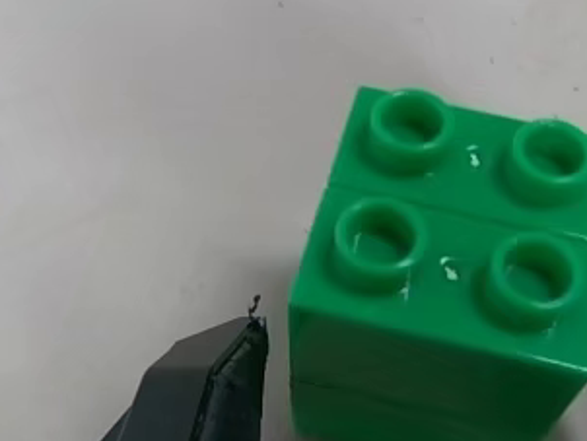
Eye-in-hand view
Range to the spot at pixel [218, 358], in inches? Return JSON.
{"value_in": 3.6}

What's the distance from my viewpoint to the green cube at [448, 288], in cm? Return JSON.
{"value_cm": 8.4}

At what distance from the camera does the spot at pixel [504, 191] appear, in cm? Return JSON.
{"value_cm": 9.2}

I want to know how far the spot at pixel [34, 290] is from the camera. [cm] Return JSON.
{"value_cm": 12.6}

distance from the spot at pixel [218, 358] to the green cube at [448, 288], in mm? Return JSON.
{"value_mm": 29}

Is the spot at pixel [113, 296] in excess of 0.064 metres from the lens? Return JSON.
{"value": true}

